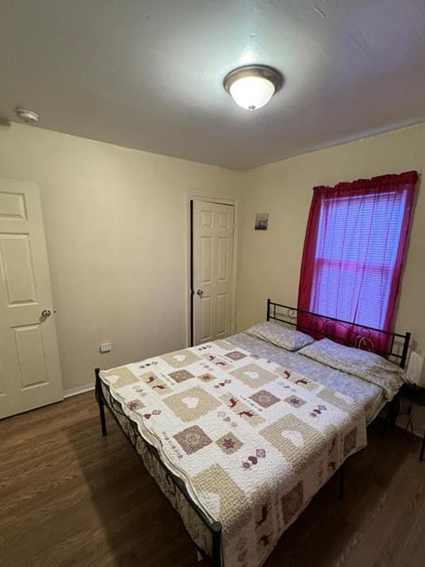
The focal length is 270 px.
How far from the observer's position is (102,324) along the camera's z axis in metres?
2.93

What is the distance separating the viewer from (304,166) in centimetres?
295

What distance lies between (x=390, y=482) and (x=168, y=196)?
3300 millimetres

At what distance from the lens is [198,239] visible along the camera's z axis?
3.47 m

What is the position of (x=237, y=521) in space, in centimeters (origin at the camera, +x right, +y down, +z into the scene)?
(10, 93, 98)

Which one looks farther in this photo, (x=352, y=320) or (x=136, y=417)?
(x=352, y=320)

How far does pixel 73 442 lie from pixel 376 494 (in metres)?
2.27

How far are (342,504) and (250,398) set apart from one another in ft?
2.90

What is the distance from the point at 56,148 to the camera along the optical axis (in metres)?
2.51

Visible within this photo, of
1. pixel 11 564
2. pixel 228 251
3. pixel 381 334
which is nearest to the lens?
pixel 11 564

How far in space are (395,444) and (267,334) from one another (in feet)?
4.66

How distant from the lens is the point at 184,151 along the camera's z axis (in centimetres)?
295

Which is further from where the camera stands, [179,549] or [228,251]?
[228,251]

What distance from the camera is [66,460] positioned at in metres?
1.95

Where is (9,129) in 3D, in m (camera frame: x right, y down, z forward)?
(-1.65, -1.24, 2.32)

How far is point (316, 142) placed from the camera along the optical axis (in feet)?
8.45

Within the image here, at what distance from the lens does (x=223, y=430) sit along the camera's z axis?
1.41 meters

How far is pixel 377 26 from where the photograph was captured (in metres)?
1.20

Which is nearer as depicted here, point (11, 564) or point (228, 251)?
point (11, 564)

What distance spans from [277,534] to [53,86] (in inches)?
108

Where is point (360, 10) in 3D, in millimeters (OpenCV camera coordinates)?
(606, -1101, 1129)

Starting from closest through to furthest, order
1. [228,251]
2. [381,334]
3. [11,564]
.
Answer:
[11,564] → [381,334] → [228,251]

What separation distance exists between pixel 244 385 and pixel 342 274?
1549mm
